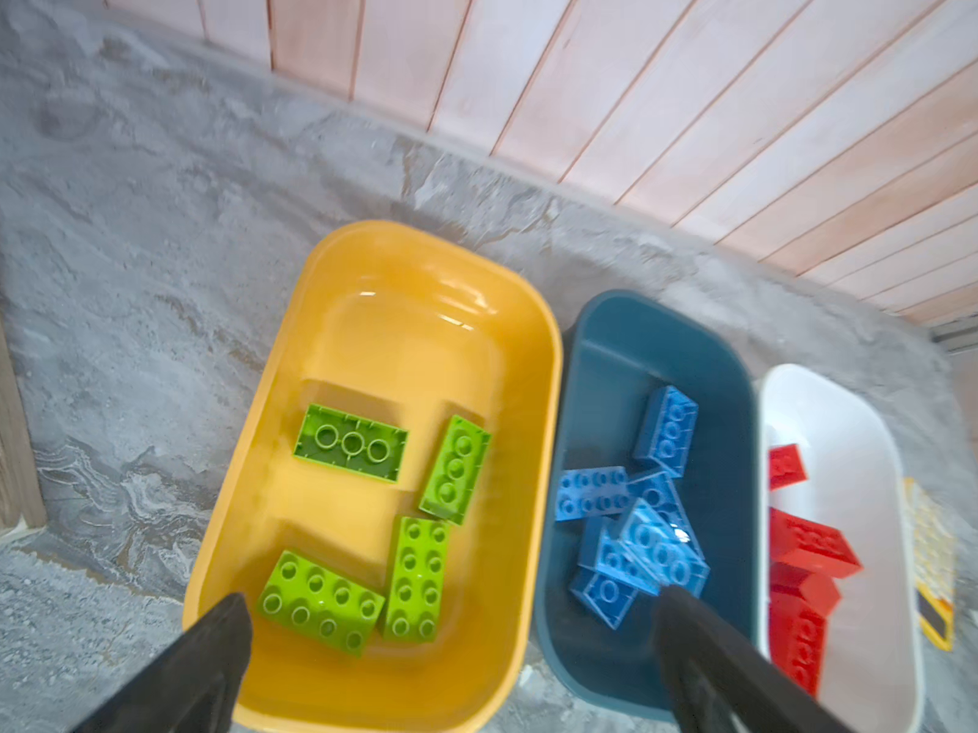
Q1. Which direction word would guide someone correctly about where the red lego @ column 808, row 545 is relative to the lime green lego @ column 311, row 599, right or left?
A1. Right.

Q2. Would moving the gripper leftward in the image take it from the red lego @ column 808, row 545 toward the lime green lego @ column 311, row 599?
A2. Yes.

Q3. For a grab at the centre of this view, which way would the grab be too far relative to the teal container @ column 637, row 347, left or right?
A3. Left.

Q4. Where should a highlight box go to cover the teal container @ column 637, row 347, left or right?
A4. Right.

